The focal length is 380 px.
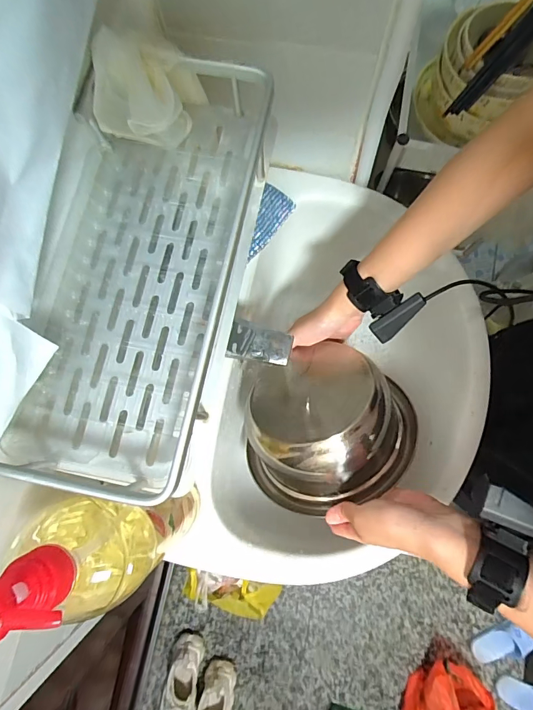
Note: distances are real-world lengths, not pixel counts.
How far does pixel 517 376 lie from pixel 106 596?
2.109ft

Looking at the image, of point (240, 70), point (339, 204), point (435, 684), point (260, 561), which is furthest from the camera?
point (435, 684)

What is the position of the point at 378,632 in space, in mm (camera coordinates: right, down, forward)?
(362, 891, 1238)

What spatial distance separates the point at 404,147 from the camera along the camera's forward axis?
0.488m

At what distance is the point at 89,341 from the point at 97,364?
20 millimetres

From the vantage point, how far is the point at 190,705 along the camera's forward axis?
1.214 metres

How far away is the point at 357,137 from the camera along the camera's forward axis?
0.443 meters

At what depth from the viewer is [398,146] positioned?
0.488 meters

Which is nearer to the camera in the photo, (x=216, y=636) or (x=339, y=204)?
(x=339, y=204)

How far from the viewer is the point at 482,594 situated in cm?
30.2

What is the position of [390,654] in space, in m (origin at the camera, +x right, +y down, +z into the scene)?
(0.411, 0.992, 1.281)

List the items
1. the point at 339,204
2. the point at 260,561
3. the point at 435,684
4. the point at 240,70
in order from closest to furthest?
the point at 240,70, the point at 260,561, the point at 339,204, the point at 435,684

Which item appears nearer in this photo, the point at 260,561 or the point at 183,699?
the point at 260,561

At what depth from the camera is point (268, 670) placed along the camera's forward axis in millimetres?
1282

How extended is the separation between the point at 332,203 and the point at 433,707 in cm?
145.6

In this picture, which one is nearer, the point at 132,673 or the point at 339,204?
the point at 339,204

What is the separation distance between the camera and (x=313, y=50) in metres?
0.348

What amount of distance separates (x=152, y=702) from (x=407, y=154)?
1.749 metres

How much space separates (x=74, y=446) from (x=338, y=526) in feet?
0.943

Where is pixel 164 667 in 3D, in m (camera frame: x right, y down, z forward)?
(-0.341, 1.048, 1.312)

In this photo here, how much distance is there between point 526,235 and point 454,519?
0.454 m

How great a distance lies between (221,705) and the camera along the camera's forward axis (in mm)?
1231

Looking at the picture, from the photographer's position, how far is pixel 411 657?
1.289m
